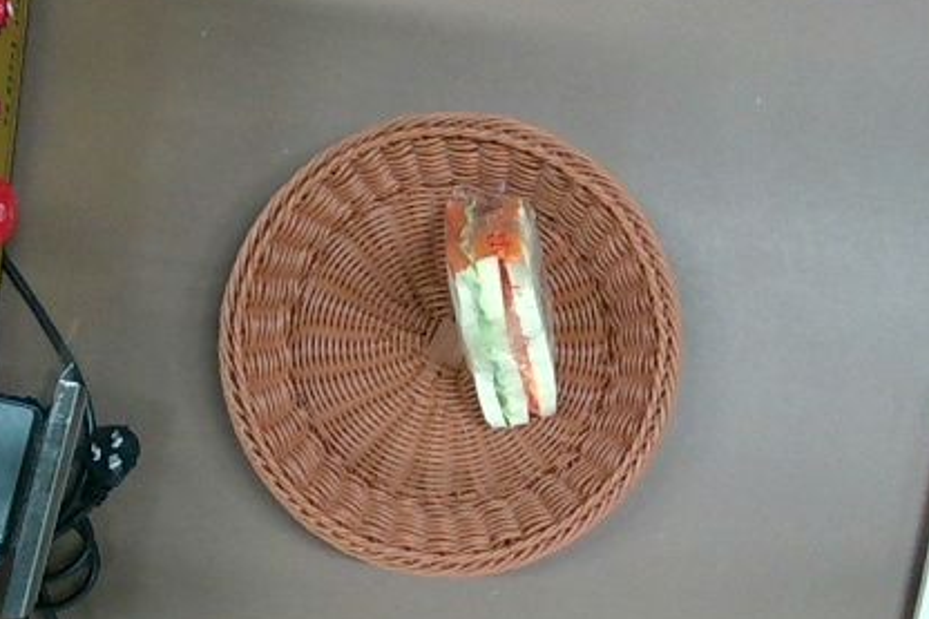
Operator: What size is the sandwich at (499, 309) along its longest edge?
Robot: 14.5 centimetres.
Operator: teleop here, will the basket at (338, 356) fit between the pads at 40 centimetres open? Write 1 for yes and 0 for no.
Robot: 1
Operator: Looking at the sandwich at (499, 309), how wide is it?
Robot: 5.3 centimetres.
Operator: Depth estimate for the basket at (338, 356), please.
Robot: 57.9 centimetres.
